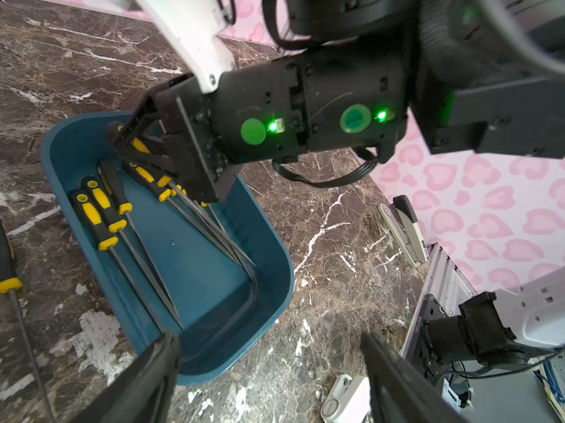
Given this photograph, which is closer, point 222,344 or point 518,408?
point 222,344

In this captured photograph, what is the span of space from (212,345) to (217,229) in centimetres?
12.4

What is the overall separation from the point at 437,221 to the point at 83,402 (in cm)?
78.2

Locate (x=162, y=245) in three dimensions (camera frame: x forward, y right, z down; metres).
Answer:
(0.257, -0.134, 0.036)

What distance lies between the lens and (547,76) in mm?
96

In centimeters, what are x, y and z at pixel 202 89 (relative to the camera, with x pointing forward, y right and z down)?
(13.3, -4.6, -6.6)

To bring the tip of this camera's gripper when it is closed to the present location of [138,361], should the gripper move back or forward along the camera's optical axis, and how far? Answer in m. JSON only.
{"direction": "back", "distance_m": 0.023}

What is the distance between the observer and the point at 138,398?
0.064 metres

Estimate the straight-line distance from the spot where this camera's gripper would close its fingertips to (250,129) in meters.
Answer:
0.105

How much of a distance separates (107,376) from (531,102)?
30.7cm

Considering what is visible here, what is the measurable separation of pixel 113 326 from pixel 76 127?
172 millimetres

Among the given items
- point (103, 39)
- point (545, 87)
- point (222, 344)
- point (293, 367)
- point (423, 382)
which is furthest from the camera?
point (103, 39)

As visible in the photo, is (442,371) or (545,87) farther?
(442,371)

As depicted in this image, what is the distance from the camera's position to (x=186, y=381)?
0.539 feet

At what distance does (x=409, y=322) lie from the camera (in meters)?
0.450

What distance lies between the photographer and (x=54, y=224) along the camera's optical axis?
0.695ft

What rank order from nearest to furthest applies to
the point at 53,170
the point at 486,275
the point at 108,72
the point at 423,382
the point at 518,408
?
1. the point at 423,382
2. the point at 53,170
3. the point at 108,72
4. the point at 518,408
5. the point at 486,275

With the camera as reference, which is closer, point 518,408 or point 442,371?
point 442,371

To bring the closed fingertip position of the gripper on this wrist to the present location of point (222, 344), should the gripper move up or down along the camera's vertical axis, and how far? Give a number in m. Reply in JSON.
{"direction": "down", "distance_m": 0.071}

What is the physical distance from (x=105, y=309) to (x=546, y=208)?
0.818 metres

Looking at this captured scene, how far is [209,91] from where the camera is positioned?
0.135m

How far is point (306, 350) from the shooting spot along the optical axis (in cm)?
30.4

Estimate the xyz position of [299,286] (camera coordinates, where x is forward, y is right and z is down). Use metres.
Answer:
(0.344, 0.023, 0.102)

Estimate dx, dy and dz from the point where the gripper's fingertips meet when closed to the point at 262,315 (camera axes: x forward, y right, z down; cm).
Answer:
(14.2, -1.5, 4.7)

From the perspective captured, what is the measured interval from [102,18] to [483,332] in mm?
741

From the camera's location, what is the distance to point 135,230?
0.805ft

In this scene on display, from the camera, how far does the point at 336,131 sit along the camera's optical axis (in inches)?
5.23
